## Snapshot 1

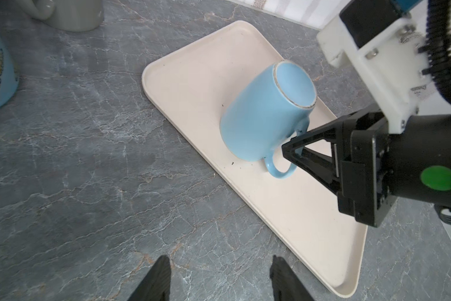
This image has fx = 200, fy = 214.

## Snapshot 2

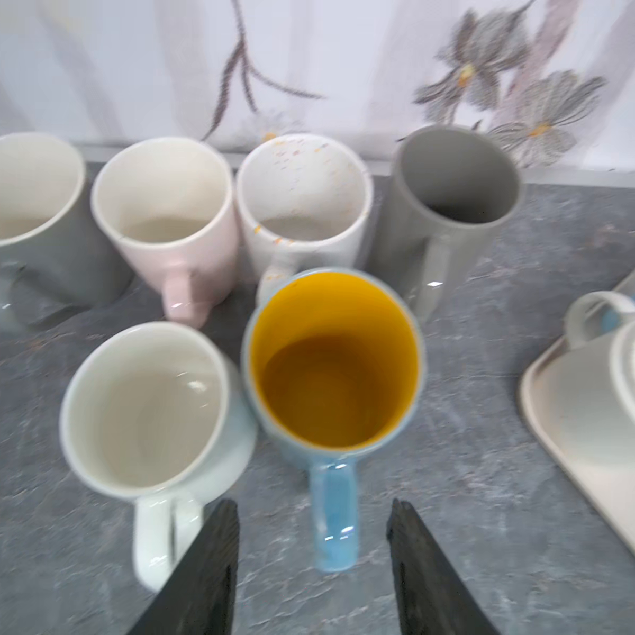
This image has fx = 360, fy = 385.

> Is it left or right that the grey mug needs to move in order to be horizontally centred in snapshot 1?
right
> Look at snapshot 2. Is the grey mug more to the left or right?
right
